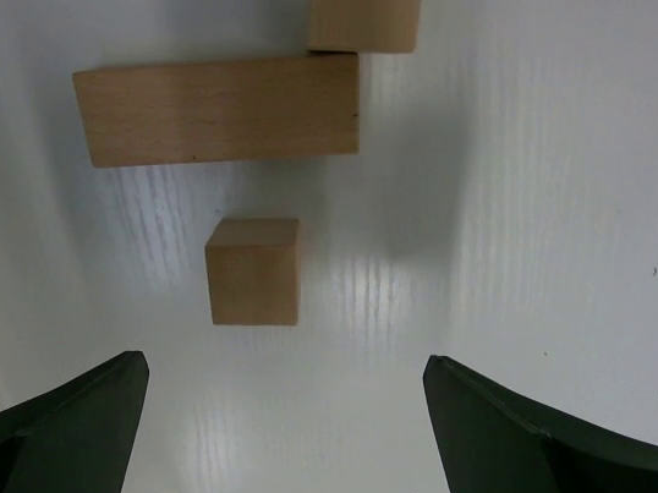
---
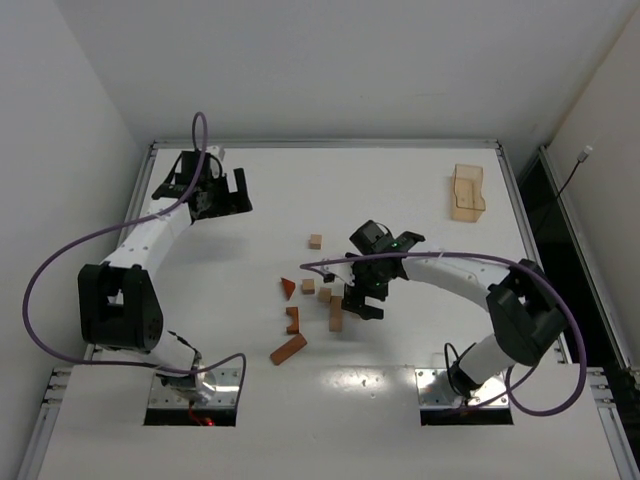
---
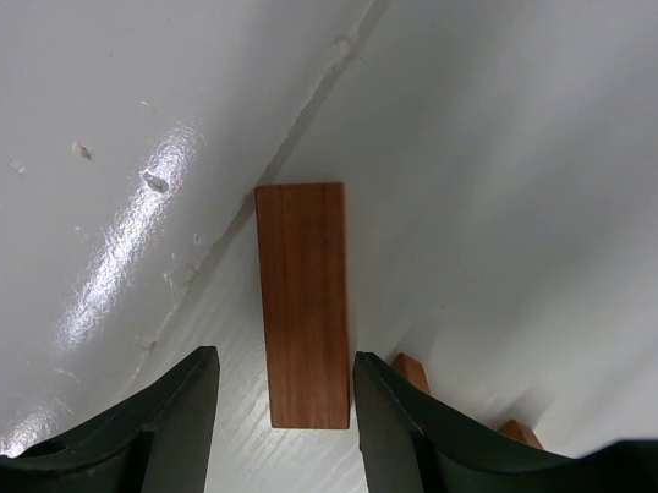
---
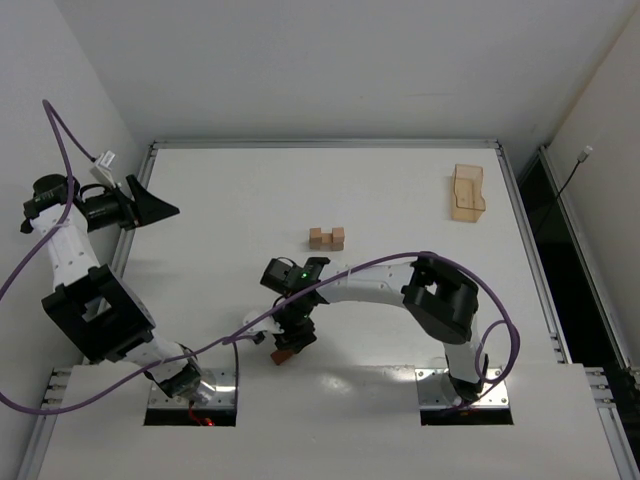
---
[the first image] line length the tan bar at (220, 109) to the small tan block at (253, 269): 5.1 centimetres
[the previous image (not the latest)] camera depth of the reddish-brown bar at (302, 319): 16.7 centimetres
